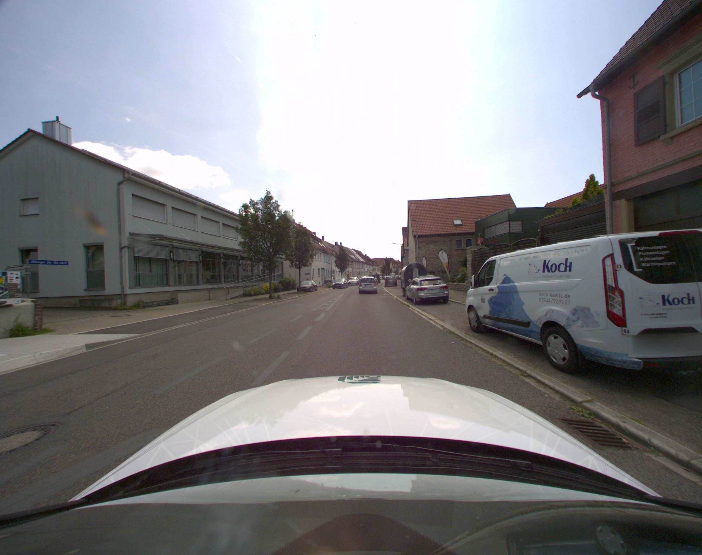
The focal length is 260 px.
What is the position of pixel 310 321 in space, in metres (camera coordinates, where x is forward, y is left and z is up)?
(9.22, 1.58, -1.57)

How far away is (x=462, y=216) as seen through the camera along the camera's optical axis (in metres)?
38.0

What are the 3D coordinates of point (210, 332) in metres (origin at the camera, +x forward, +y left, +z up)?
(8.57, 4.76, -1.81)

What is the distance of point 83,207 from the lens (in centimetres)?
1569

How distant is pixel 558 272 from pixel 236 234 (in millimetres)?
28209

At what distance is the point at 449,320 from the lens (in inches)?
341

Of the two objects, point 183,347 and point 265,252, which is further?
point 265,252

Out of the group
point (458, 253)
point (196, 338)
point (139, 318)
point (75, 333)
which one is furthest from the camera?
point (458, 253)

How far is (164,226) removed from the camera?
18.2 m

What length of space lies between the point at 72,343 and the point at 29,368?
1807 millimetres

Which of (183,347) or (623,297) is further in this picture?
(183,347)

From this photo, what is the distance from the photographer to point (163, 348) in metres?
6.65

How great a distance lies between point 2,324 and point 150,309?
289 inches

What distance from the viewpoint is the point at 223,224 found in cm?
2524

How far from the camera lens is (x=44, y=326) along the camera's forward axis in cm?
904

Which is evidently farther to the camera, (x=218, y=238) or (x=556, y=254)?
(x=218, y=238)

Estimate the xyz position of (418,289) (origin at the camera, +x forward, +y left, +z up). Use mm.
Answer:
(13372, -3204, -693)

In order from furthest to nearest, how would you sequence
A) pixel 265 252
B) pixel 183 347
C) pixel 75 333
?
pixel 265 252 → pixel 75 333 → pixel 183 347

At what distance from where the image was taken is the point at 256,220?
69.3ft

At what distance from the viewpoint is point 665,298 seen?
3148 millimetres

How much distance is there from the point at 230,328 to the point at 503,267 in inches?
331

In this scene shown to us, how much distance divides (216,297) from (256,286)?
3.95 metres

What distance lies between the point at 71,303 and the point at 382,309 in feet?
62.0
